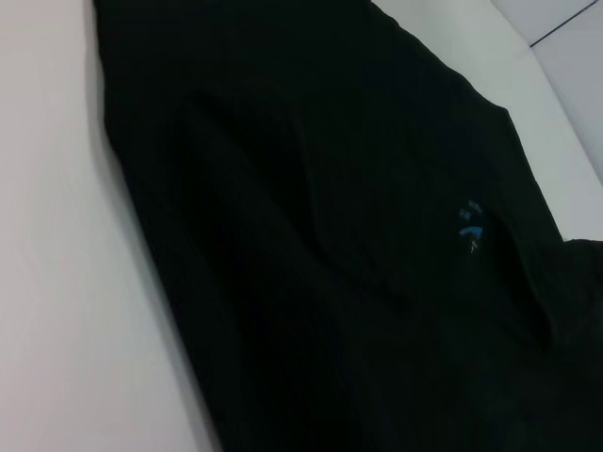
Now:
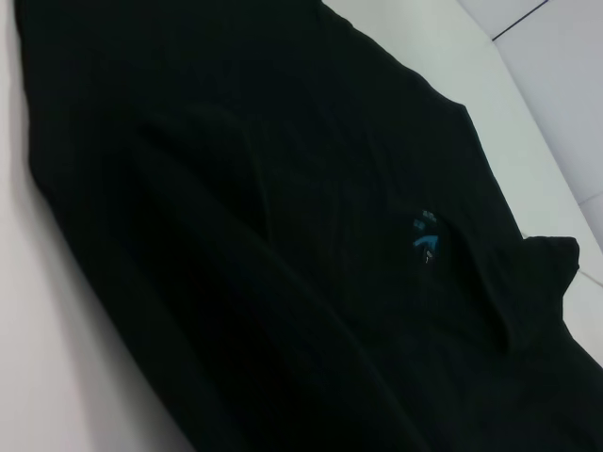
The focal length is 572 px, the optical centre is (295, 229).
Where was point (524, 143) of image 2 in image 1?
[562, 150]
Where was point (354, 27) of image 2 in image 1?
[401, 27]
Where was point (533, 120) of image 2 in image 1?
[571, 127]
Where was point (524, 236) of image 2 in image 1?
[564, 241]
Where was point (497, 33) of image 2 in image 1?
[535, 40]
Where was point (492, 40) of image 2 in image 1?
[530, 47]
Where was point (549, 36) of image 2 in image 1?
[588, 44]
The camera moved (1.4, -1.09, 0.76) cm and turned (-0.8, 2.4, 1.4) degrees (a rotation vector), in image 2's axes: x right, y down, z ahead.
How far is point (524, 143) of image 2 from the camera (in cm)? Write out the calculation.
In image 1: (562, 150)
Lens distortion: small
Without the rotation = (562, 150) rotated by (0.8, -2.4, -1.4) degrees = (532, 137)
Disparity in x = 532 - 524 = 8 px, too small to triangulate
Depth by eye ≈ 82.9 cm
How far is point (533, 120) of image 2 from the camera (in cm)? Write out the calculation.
In image 1: (571, 127)
Lens distortion: small
Without the rotation = (571, 127) rotated by (0.8, -2.4, -1.4) degrees = (540, 114)
Disparity in x = 540 - 533 = 7 px, too small to triangulate
Depth by eye ≈ 97.2 cm
